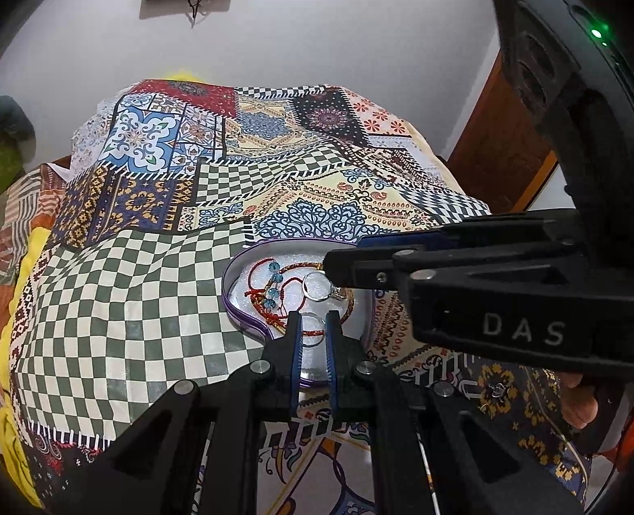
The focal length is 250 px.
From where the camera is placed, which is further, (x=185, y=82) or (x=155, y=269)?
(x=185, y=82)

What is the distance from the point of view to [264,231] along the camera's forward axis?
8.12 inches

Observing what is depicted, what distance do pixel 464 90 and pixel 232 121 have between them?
1.964m

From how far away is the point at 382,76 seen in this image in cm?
117.4

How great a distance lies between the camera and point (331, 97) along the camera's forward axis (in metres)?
0.555

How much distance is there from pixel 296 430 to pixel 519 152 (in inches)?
78.22

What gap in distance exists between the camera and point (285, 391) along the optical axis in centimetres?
6.9

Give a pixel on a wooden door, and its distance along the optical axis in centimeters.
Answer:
(507, 157), 130.9 centimeters

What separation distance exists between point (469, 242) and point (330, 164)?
0.225 m

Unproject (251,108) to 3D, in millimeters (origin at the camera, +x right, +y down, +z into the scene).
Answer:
(-150, -340, 486)

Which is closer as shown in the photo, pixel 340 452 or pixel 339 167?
pixel 340 452

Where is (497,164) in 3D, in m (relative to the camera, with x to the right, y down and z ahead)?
(1.347, -0.689, 1.406)

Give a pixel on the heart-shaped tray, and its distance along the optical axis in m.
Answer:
(235, 315), 0.140 m

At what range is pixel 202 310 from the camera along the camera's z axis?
6.23 inches

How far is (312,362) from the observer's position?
135 mm

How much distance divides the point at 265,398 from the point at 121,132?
39.3 cm

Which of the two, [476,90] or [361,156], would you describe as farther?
[476,90]

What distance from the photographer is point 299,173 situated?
286 millimetres

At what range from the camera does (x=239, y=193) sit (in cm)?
28.5

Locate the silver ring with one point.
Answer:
(316, 286)
